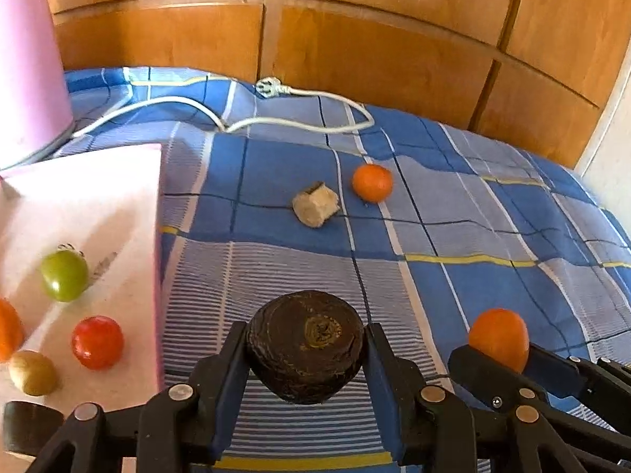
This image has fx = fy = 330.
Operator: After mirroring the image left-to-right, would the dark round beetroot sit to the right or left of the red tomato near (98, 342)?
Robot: Left.
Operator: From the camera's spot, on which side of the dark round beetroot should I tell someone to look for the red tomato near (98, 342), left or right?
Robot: Left.
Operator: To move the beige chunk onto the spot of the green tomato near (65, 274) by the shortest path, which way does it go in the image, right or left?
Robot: Left.
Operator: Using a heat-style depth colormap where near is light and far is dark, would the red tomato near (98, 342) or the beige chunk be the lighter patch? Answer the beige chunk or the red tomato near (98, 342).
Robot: The red tomato.
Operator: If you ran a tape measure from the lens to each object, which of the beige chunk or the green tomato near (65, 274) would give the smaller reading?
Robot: The green tomato.
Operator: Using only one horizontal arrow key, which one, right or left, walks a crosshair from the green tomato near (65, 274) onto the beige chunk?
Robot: Right.
